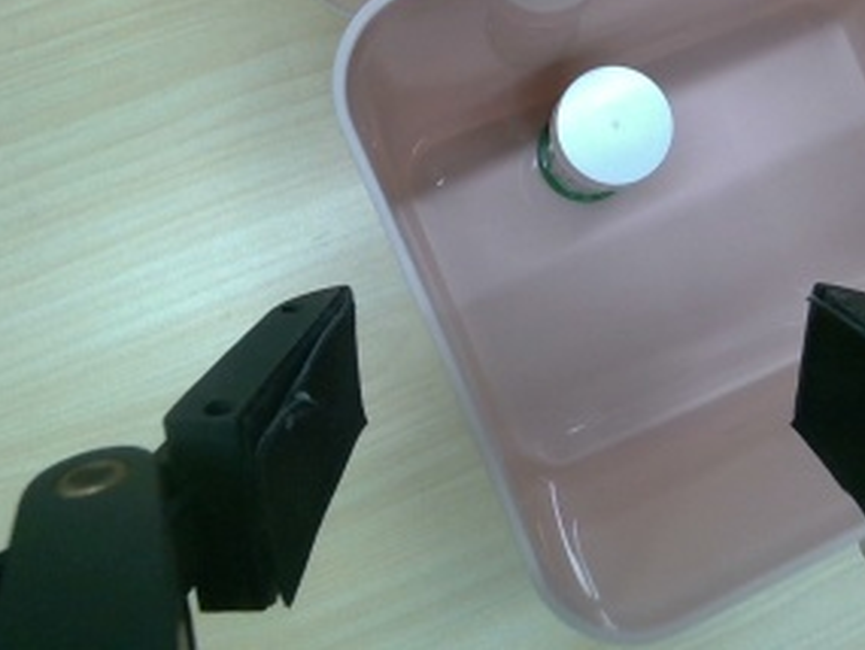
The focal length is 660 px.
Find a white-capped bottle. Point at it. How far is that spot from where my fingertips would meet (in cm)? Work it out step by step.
Where the fingertips would meet: pixel (572, 329), depth: about 11.4 cm
White-capped bottle: pixel (611, 129), depth: about 22.2 cm
Ahead = object depth - fingertip depth = 22.2 - 11.4 = 10.8 cm
Right of the fingertips: about 2.2 cm
Down from the fingertips: about -6.0 cm
Straight-line distance = sqrt(ahead^2 + right^2 + down^2) = sqrt(10.8^2 + 2.2^2 + (-6.0)^2) = 12.5 cm
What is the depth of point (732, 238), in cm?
28.2
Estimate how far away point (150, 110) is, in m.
0.26
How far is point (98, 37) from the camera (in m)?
0.26
